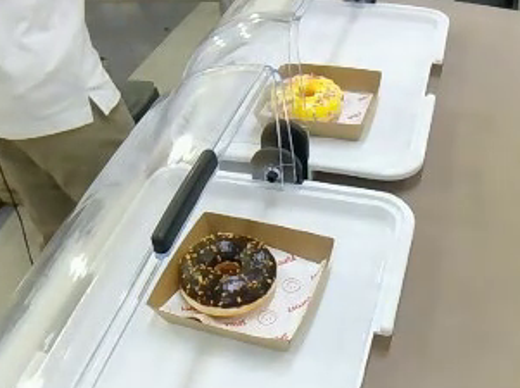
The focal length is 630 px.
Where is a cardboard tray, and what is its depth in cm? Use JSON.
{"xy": [317, 249], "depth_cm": 60.8}
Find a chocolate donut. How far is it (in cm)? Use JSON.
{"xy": [228, 271], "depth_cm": 57.8}
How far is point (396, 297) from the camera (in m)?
0.56
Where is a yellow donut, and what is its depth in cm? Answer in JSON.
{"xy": [313, 95], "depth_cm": 77.9}
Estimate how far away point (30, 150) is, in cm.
105.9
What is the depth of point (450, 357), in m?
0.55
